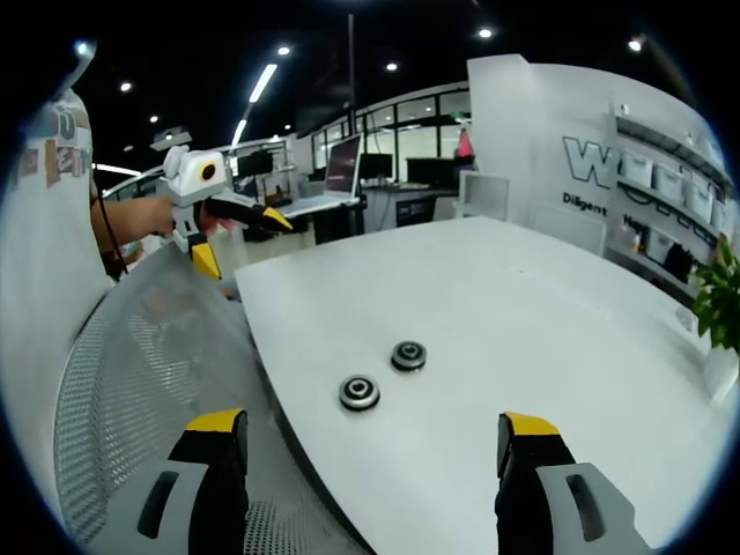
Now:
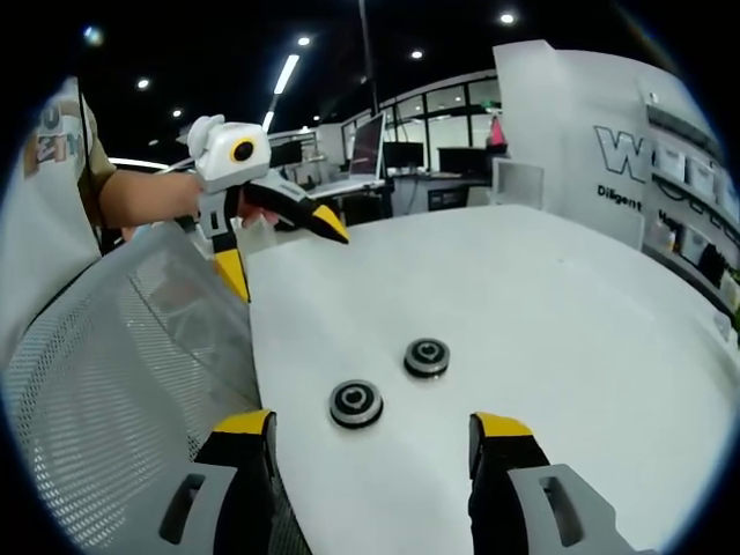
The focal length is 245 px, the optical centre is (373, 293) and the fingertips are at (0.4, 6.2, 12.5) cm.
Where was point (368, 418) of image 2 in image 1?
[370, 403]
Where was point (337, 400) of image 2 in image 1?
[345, 389]
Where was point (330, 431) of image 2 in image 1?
[339, 414]
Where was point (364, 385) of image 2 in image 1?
[365, 378]
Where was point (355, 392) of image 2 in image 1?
[359, 384]
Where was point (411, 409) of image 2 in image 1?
[401, 396]
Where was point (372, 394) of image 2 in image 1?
[372, 385]
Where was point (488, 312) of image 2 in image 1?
[457, 318]
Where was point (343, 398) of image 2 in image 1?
[350, 388]
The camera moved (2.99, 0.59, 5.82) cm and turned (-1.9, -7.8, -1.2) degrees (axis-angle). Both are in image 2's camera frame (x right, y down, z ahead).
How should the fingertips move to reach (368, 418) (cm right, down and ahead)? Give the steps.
Match in image 1: (370, 403)
Lens distortion: small
With the camera's turn undone = (370, 403) rotated by (1.9, 7.8, 1.2) degrees = (401, 394)
Parallax in x = 401 − 368 = 33 px
Pixels from centre = 401 − 373 = 28 px
Depth = (focal length × move right − pixels from centre × move ahead) ÷ parallax = (245 × 2.99 − 28 × 5.82) ÷ 33 = (732.55 − 162.96) ÷ 33 = 569.59 ÷ 33 = 17.3 cm
Right of the camera ≈ -0.3 cm
Down from the camera ≈ 9.7 cm
Offset = (right, down, depth) − fingertips = (-0.3, 9.7, 17.3) − (0.4, 6.2, 12.5) = (-0.7, 3.5, 4.8) cm
Would closing now pinch that exact spot? no
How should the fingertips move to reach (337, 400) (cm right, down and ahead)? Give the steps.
Match in image 1: (345, 389)
Lens distortion: small
With the camera's turn undone = (345, 389) rotated by (1.9, 7.8, 1.2) degrees = (377, 379)
Parallax in x = 377 − 337 = 40 px
Pixels from centre = 377 − 373 = 4 px
Depth = (focal length × move right − pixels from centre × move ahead) ÷ parallax = (245 × 2.99 − 4 × 5.82) ÷ 40 = (732.55 − 23.28) ÷ 40 = 709.27 ÷ 40 = 17.7 cm
Right of the camera ≈ -2.8 cm
Down from the camera ≈ 8.4 cm
Offset = (right, down, depth) − fingertips = (-2.8, 8.4, 17.7) − (0.4, 6.2, 12.5) = (-3.2, 2.2, 5.2) cm
Would closing now pinch that exact spot? no
